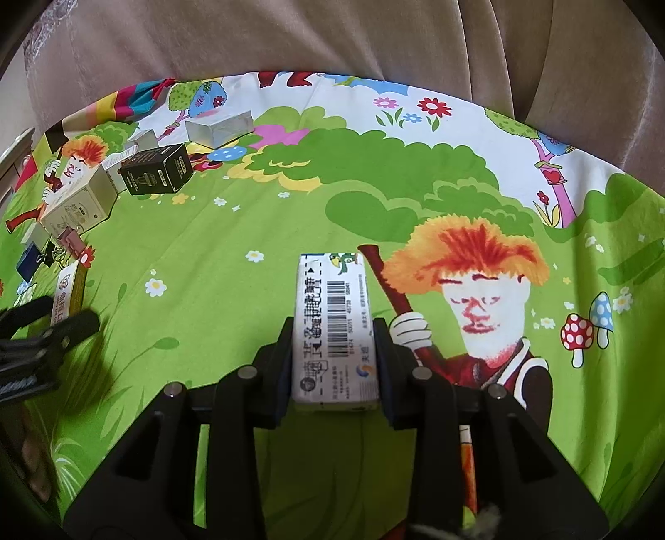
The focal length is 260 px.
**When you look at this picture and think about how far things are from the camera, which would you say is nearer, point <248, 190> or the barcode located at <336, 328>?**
The barcode located at <336, 328>

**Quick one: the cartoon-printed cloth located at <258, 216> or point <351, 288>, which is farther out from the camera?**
The cartoon-printed cloth located at <258, 216>

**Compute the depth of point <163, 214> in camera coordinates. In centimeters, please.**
19.3 centimeters

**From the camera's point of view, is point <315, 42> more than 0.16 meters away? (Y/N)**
Y

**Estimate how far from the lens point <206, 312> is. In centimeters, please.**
13.3 centimeters

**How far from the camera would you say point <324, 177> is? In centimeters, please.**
21.8 centimeters

